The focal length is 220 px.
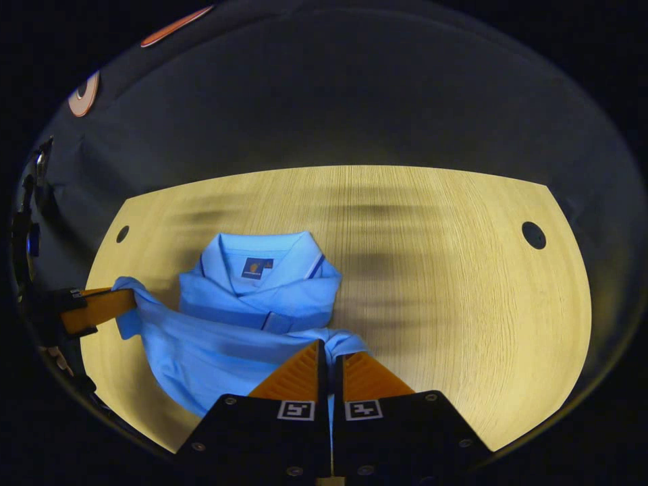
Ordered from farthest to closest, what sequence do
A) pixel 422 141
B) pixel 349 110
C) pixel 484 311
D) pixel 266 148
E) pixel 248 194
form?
pixel 248 194 > pixel 266 148 > pixel 422 141 > pixel 349 110 > pixel 484 311

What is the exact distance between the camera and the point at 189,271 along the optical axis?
0.932ft

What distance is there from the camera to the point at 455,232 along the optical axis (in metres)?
0.263

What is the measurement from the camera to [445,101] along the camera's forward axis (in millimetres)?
195

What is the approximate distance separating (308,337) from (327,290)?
8.4 cm

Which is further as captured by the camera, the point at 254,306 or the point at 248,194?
the point at 248,194

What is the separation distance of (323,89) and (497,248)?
0.339 meters

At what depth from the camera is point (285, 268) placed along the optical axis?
0.826 feet

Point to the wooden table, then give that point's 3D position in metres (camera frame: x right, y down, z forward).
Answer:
[466,304], at (0.166, 0.080, 0.203)

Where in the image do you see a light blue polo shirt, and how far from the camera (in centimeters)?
(231,317), 22.7 centimeters

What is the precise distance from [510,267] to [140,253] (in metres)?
0.656

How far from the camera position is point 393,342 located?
0.194 m

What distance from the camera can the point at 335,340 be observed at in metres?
0.130

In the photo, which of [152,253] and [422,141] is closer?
[422,141]

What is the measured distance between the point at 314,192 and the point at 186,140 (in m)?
0.257

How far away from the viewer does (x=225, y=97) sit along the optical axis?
214 mm

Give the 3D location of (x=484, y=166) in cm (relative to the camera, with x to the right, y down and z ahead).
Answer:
(29.9, -16.5, 29.8)

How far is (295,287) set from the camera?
0.758 feet

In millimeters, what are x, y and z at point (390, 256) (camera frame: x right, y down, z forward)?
(82, 19, 256)
